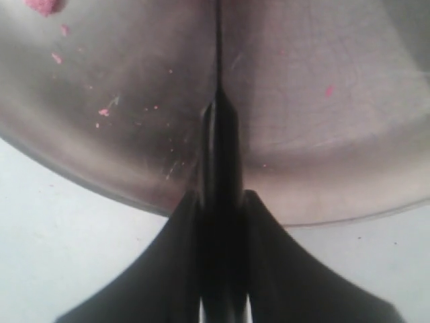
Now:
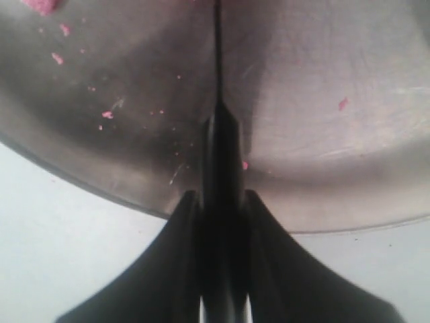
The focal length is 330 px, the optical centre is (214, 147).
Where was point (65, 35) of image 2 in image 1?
[63, 35]
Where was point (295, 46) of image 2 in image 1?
[278, 35]
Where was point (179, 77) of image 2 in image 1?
[170, 71]
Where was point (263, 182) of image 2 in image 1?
[259, 176]
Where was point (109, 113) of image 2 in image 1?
[106, 110]
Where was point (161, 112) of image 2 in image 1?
[155, 107]
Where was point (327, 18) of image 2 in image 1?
[305, 8]
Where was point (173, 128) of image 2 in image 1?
[167, 123]
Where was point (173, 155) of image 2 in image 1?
[168, 151]
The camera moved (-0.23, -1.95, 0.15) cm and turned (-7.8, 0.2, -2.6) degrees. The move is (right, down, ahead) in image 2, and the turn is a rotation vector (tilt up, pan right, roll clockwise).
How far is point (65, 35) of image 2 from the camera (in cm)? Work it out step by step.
Match in image 1: (63, 35)
Lens distortion: small
Corrected for the turn = (63, 35) rotated by (7.8, -0.2, 2.6) degrees = (59, -25)
Shift in y = -25 - 35 = -60 px
Pixels from centre = -25 - 147 = -172 px
Depth = (focal length · move down - pixels from centre · move ahead) / shift = (330 · (-1.95) - (-172) · 0.15) / (-60) = (-643.5 - (-25.8)) / (-60) = -617.7 / (-60) = 10.3 cm
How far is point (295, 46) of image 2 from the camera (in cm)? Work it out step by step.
Match in image 1: (278, 35)
Lens distortion: small
Corrected for the turn = (278, 35) rotated by (7.8, -0.2, 2.6) degrees = (287, -14)
Shift in y = -14 - 46 = -60 px
Pixels from centre = -14 - 147 = -161 px
Depth = (focal length · move down - pixels from centre · move ahead) / shift = (330 · (-1.95) - (-161) · 0.15) / (-60) = (-643.5 - (-24.15)) / (-60) = -619.35 / (-60) = 10.3 cm
